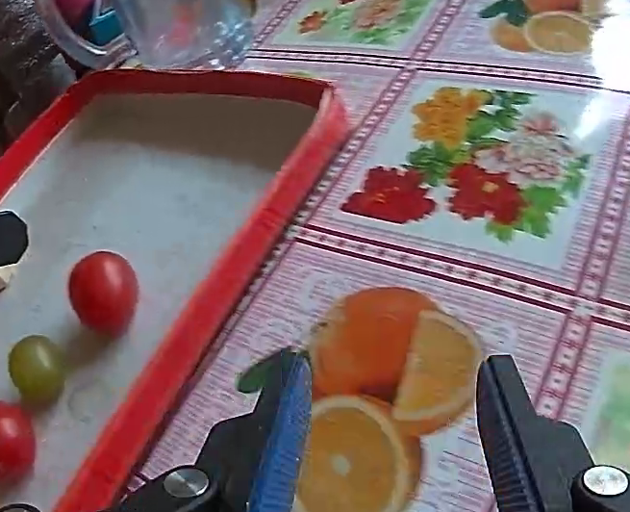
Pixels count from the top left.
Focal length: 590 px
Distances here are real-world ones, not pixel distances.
1. Please compute the straight-line distance between the spot at pixel (6, 501) and the spot at pixel (478, 101). No need to be exact.
approximately 11 inches
2. So is the spot at pixel (237, 481) further from the camera than 2 inches, would you say?
yes
3. Quick one: depth of the spot at pixel (446, 217)? No need to be exact.
approximately 9 inches
4. Depth to the spot at pixel (478, 101), please. No need to be exact.
approximately 11 inches
5. Is the gap between the camera and the spot at pixel (6, 501) smaller than 5 inches?
no
6. What is the true 3D distance from the spot at pixel (446, 217) to the spot at pixel (237, 481)? No need to be exact.
approximately 7 inches
7. Depth to the spot at pixel (138, 148), please. No need to be exact.
approximately 13 inches
